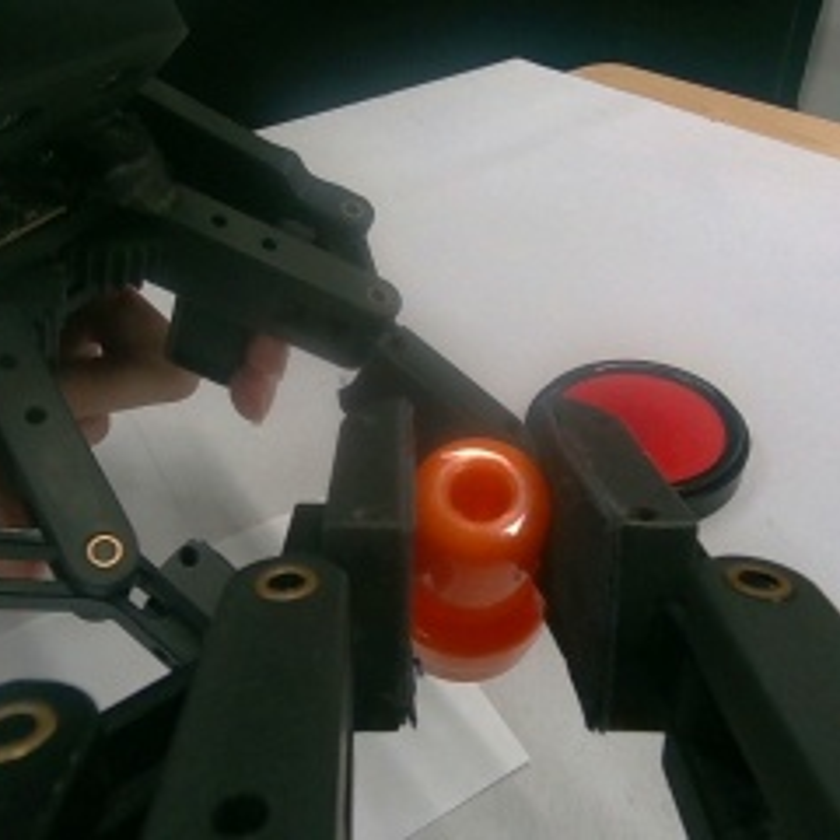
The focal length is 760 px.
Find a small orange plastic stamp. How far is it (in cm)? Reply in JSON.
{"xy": [477, 481], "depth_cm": 9.7}
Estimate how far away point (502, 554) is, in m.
0.09
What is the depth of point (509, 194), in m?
0.41
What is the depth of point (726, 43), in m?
1.22
